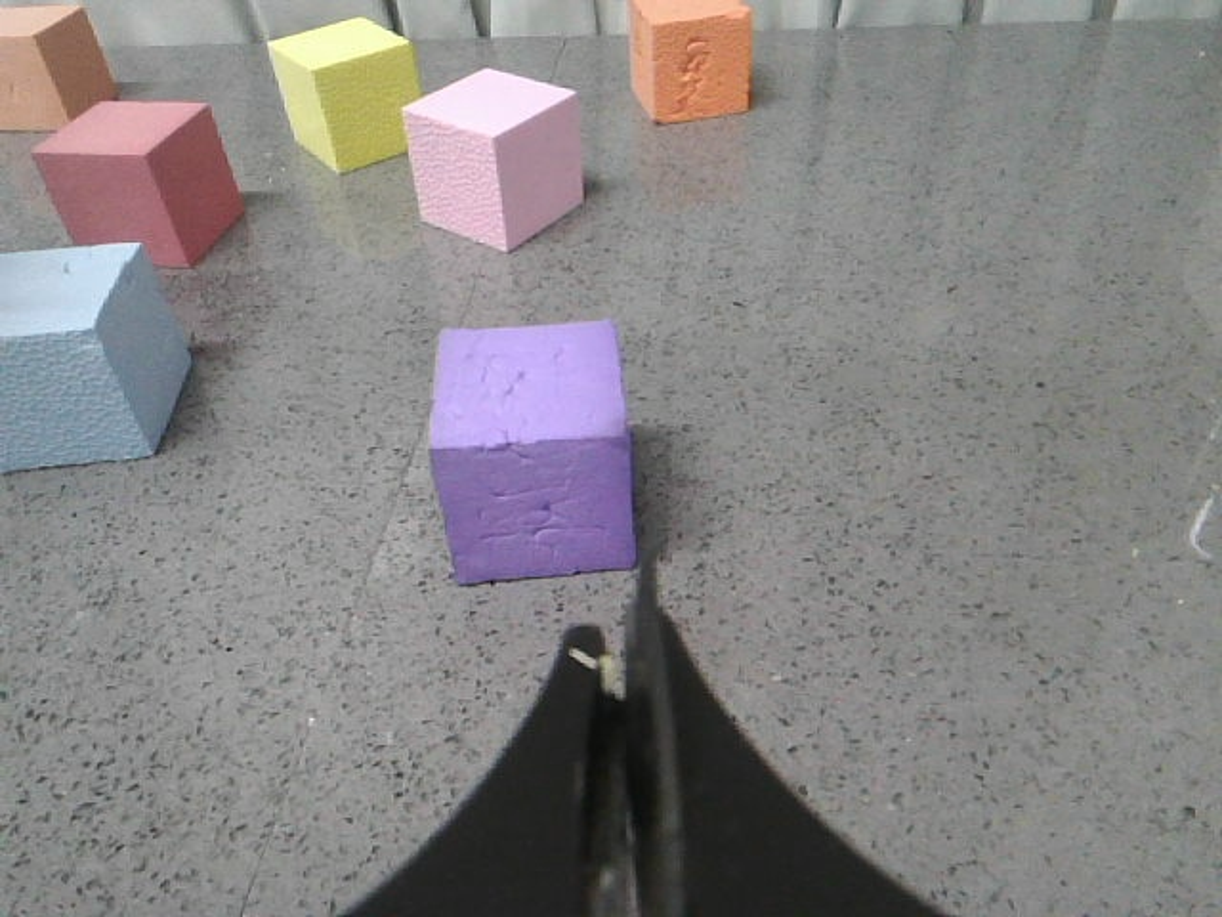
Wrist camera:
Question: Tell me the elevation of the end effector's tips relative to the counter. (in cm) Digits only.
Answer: 13.3

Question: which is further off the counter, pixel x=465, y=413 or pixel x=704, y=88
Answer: pixel x=465, y=413

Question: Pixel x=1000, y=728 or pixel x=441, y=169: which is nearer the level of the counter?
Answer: pixel x=1000, y=728

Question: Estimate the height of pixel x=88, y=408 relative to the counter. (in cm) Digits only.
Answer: 2.5

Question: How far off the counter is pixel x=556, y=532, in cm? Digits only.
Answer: 2.1

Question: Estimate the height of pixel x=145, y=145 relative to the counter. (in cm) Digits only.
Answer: 5.9

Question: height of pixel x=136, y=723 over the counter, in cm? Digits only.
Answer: 0.0

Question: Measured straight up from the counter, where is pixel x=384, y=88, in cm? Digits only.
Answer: 4.0

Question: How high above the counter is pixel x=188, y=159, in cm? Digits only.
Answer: 4.3

